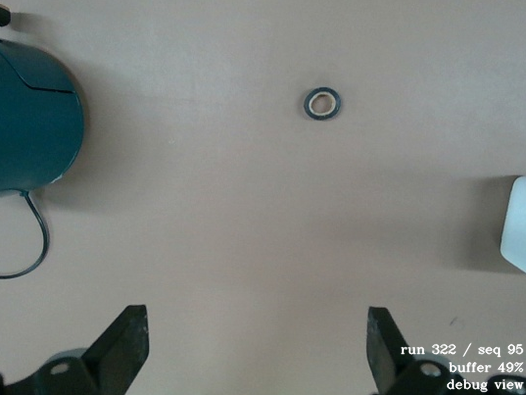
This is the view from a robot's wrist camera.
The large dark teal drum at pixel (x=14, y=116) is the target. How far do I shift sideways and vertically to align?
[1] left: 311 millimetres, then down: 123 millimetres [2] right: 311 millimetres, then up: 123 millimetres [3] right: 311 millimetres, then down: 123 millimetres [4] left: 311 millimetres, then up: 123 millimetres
[4] left: 311 millimetres, then up: 123 millimetres
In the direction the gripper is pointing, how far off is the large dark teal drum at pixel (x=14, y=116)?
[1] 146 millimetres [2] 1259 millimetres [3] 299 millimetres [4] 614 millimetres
[3] 299 millimetres
